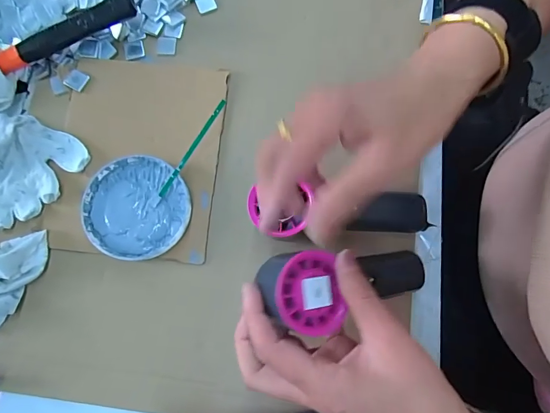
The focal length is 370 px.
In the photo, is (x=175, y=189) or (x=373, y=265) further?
(x=175, y=189)

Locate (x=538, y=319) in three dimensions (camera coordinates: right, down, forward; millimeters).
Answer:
(177, 76, 250)

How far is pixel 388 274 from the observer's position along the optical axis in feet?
1.009

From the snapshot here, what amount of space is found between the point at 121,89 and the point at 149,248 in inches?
7.01

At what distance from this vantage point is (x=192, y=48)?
0.404 m

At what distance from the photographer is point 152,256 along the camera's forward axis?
1.165 feet

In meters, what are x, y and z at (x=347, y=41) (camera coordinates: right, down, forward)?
(0.080, -0.181, 0.410)

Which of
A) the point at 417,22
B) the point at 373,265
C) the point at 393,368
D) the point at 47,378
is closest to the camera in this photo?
the point at 393,368

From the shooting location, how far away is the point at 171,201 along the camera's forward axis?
36.8 cm

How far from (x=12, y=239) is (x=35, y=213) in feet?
0.112

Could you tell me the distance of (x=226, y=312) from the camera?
367 mm

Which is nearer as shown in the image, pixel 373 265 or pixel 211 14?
pixel 373 265

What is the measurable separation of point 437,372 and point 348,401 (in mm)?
60

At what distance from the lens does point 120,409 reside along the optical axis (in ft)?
1.107

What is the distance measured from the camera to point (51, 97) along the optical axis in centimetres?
40.4

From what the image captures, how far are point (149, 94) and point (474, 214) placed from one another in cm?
38.7

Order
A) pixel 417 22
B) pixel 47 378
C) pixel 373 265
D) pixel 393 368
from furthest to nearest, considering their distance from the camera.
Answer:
pixel 417 22 → pixel 47 378 → pixel 373 265 → pixel 393 368

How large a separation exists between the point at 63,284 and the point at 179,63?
0.253 m

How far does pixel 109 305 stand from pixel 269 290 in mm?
182

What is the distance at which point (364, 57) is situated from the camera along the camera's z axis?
40.4cm

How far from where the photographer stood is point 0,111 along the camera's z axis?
0.396 meters

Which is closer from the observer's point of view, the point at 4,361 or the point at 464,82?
the point at 464,82

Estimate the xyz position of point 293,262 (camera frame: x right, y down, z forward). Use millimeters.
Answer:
(12, 38, 254)
